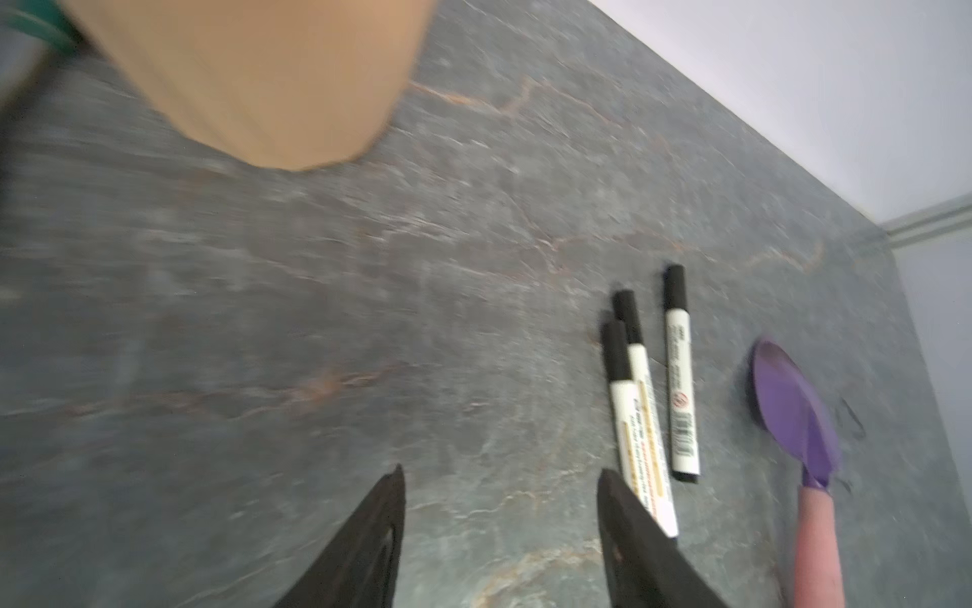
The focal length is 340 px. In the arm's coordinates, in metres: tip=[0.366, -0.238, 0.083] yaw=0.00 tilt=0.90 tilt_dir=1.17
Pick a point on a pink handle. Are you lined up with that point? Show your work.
Pink handle: at (818, 581)
Where the gripper would land if lowered vertically: (419, 471)
Gap right in the picture ≈ 0.249 m
Gap up in the picture ≈ -0.070 m
Picture right, in the arm's axes = (cos(yaw), sin(yaw)) = (cos(0.00), sin(0.00)) = (1.000, 0.000)
Picture up, in the arm's axes = (-sin(yaw), cos(yaw)) = (0.000, 1.000)
Move = gap right × picture right + gap up × picture up = 0.249 × (1.000, 0.000) + (-0.070) × (0.000, 1.000) = (0.249, -0.070) m
Target = tip + move = (0.366, -0.238) + (0.249, -0.070) = (0.615, -0.308) m
Length of the move = √(0.249² + (-0.070)²) = 0.259 m
Lined up (within 0.02 m)? 0.259 ≥ 0.02, so no
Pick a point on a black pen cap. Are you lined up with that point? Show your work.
Black pen cap: at (676, 300)
Where the gripper would land if lowered vertically: (419, 471)
Gap right in the picture ≈ 0.174 m
Gap up in the picture ≈ 0.095 m
Picture right, in the arm's axes = (cos(yaw), sin(yaw)) = (cos(0.00), sin(0.00)) = (1.000, 0.000)
Picture up, in the arm's axes = (-sin(yaw), cos(yaw)) = (0.000, 1.000)
Move = gap right × picture right + gap up × picture up = 0.174 × (1.000, 0.000) + 0.095 × (0.000, 1.000) = (0.174, 0.095) m
Target = tip + move = (0.366, -0.238) + (0.174, 0.095) = (0.540, -0.143) m
Length of the move = √(0.174² + 0.095²) = 0.198 m
Lined up (within 0.02 m)? 0.198 ≥ 0.02, so no
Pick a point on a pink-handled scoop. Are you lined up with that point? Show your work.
Pink-handled scoop: at (795, 412)
Where the gripper would land if lowered vertically: (419, 471)
Gap right in the picture ≈ 0.267 m
Gap up in the picture ≈ 0.024 m
Picture right, in the arm's axes = (cos(yaw), sin(yaw)) = (cos(0.00), sin(0.00)) = (1.000, 0.000)
Picture up, in the arm's axes = (-sin(yaw), cos(yaw)) = (0.000, 1.000)
Move = gap right × picture right + gap up × picture up = 0.267 × (1.000, 0.000) + 0.024 × (0.000, 1.000) = (0.267, 0.024) m
Target = tip + move = (0.366, -0.238) + (0.267, 0.024) = (0.633, -0.214) m
Length of the move = √(0.267² + 0.024²) = 0.268 m
Lined up (within 0.02 m)? 0.268 ≥ 0.02, so no
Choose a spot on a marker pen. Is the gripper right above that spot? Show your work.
Marker pen: at (686, 469)
Where the gripper would land if lowered vertically: (419, 471)
Gap right in the picture ≈ 0.158 m
Gap up in the picture ≈ -0.006 m
Picture right, in the arm's axes = (cos(yaw), sin(yaw)) = (cos(0.00), sin(0.00)) = (1.000, 0.000)
Picture up, in the arm's axes = (-sin(yaw), cos(yaw)) = (0.000, 1.000)
Move = gap right × picture right + gap up × picture up = 0.158 × (1.000, 0.000) + (-0.006) × (0.000, 1.000) = (0.158, -0.006) m
Target = tip + move = (0.366, -0.238) + (0.158, -0.006) = (0.524, -0.244) m
Length of the move = √(0.158² + (-0.006)²) = 0.158 m
Lined up (within 0.02 m)? 0.158 ≥ 0.02, so no
